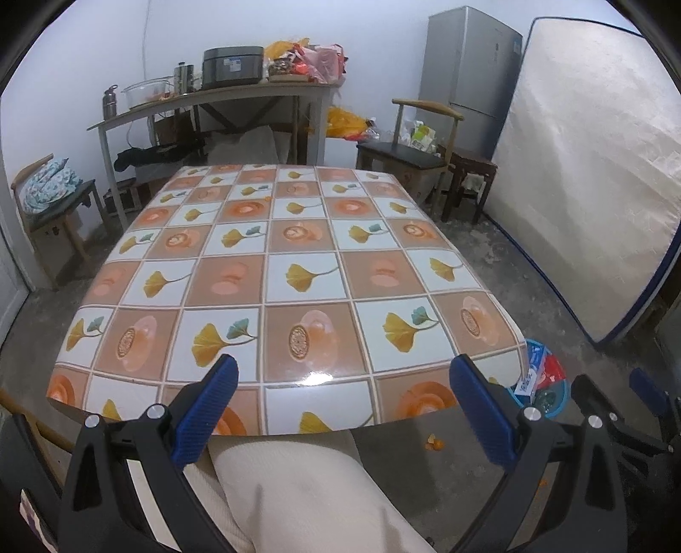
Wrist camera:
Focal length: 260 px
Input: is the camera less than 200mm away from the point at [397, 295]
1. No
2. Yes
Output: 1. No
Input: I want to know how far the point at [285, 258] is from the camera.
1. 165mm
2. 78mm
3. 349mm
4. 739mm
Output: 3. 349mm
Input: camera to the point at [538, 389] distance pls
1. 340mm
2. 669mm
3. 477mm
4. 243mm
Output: 3. 477mm
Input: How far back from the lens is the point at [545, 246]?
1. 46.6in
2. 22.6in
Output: 1. 46.6in
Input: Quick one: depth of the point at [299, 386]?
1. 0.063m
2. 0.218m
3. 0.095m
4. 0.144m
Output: 2. 0.218m
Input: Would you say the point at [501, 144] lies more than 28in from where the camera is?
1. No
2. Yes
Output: 2. Yes
